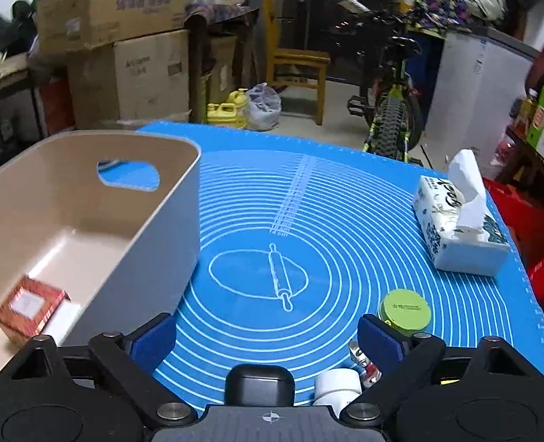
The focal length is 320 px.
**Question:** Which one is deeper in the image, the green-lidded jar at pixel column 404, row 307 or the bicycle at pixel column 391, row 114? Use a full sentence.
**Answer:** As for the bicycle at pixel column 391, row 114 and the green-lidded jar at pixel column 404, row 307, the farther away is the bicycle.

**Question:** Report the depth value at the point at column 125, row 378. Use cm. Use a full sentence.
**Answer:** The depth of the point at column 125, row 378 is 6.4 centimetres.

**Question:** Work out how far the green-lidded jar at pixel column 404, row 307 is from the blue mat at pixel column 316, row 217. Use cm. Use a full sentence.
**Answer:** The Euclidean distance from the green-lidded jar at pixel column 404, row 307 to the blue mat at pixel column 316, row 217 measures 16.6 centimetres.

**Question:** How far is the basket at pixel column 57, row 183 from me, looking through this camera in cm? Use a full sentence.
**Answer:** The basket at pixel column 57, row 183 is at a depth of 30.4 centimetres.

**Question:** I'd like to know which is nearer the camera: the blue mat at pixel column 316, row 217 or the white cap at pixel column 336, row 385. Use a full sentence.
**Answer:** Comparing how far the blue mat at pixel column 316, row 217 and the white cap at pixel column 336, row 385 are from the camera, the nearer is the white cap.

